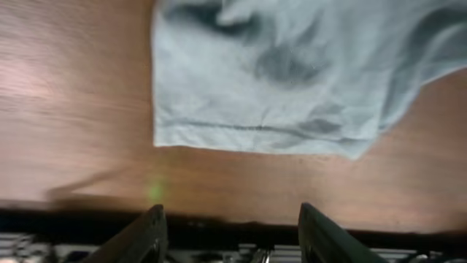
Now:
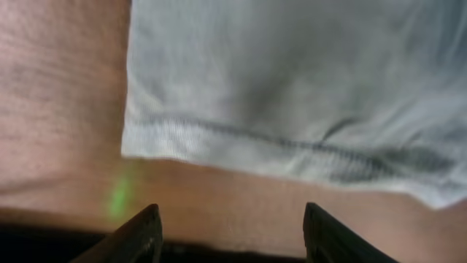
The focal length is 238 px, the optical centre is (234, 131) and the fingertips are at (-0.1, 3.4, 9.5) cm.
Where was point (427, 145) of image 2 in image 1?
[319, 117]
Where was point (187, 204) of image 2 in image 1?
[198, 181]
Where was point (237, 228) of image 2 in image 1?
[239, 200]
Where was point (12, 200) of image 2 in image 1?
[90, 189]
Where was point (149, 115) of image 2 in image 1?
[165, 121]
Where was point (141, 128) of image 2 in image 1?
[162, 129]
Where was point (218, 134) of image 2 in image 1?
[202, 127]
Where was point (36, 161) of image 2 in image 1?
[106, 159]
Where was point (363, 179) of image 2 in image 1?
[292, 143]
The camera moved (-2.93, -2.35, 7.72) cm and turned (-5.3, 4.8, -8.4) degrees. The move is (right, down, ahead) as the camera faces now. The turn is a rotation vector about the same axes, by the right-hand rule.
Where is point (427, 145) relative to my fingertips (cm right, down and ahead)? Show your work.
Match in image 1: (319, 117)
Lens distortion: small
With the camera's turn undone = (319, 117) rotated by (5.3, -4.8, 8.4) degrees = (300, 106)
Shift in x = 300 − 427 = -127 px
Pixels from centre = 300 − 234 = 66 px
Depth = (focal length × move right − pixels from centre × move ahead) ÷ shift = (238 × (-2.93) − 66 × 7.72) ÷ (-127) = (-697.34 − 509.52) ÷ (-127) = -1206.86 ÷ (-127) = 9.5 cm
Right of the camera ≈ 7.9 cm
Down from the camera ≈ 0.5 cm
Offset = (right, down, depth) − fingertips = (7.9, 0.5, 9.5) − (-0.1, 3.4, 9.5) = (8.0, -2.9, 0.0) cm
If I closed now, would that point be between the fingertips? no
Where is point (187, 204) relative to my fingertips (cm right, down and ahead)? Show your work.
Match in image 1: (198, 181)
Lens distortion: small
With the camera's turn undone = (198, 181) rotated by (5.3, -4.8, 8.4) degrees = (173, 152)
Shift in y = 152 − 204 = -52 px
Pixels from centre = 152 − 131 = 21 px
Depth = (focal length × move down − pixels from centre × move ahead) ÷ shift = (238 × (-2.35) − 21 × 7.72) ÷ (-52) = (-559.3 − 162.12) ÷ (-52) = -721.42 ÷ (-52) = 13.9 cm
Right of the camera = (x − centre x) × depth ÷ focal length = (187 − 234) × 13.9 ÷ 238 = -2.7 cm
Down from the camera = (y − centre y) × depth ÷ focal length = (204 − 131) × 13.9 ÷ 238 = 4.3 cm
Offset = (right, down, depth) − fingertips = (-2.7, 4.3, 13.9) − (-0.1, 3.4, 9.5) = (-2.6, 0.9, 4.4) cm
If I closed now, would that point be between the fingertips? no
